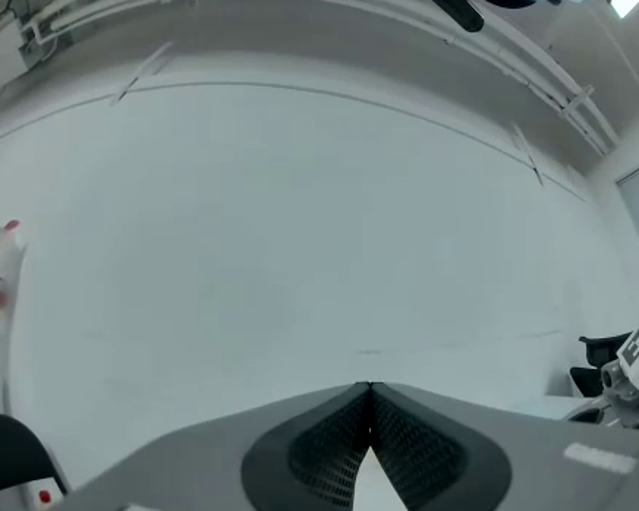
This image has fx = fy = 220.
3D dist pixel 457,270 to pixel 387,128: 25.6 inches
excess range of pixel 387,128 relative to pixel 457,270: 8.6 inches
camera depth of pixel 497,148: 37.7 inches
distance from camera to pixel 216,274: 21.7 inches
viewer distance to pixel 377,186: 28.1 inches
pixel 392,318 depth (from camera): 21.6 inches
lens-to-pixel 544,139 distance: 48.7 inches
